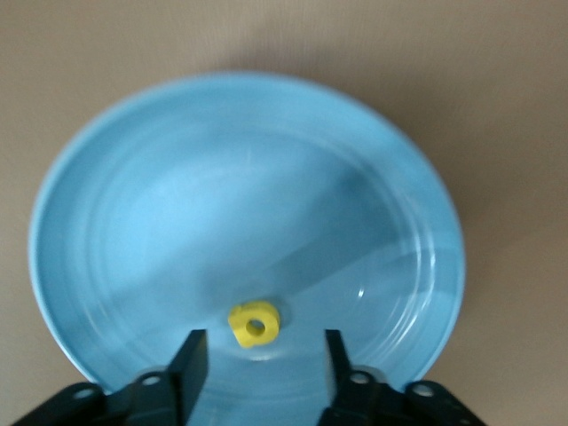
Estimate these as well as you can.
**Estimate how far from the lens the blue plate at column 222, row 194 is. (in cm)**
Roughly 16 centimeters.

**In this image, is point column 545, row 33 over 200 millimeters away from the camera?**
no

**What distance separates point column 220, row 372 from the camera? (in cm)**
Maybe 19 centimeters.

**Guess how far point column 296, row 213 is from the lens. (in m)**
Roughly 0.16 meters.

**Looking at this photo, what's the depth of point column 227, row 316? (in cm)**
18 centimeters or so.

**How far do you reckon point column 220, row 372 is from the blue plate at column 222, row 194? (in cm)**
It comes to 10 centimeters.

